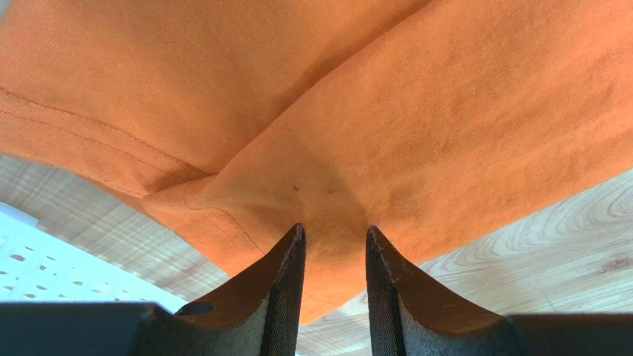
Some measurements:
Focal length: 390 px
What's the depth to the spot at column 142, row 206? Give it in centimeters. 15.8 cm
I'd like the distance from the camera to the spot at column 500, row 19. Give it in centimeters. 10.2 cm
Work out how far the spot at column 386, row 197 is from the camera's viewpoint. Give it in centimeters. 14.5 cm
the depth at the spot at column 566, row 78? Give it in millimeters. 111 mm
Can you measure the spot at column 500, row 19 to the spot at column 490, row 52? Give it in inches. 0.4 in
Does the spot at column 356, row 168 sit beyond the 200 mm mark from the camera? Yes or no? no
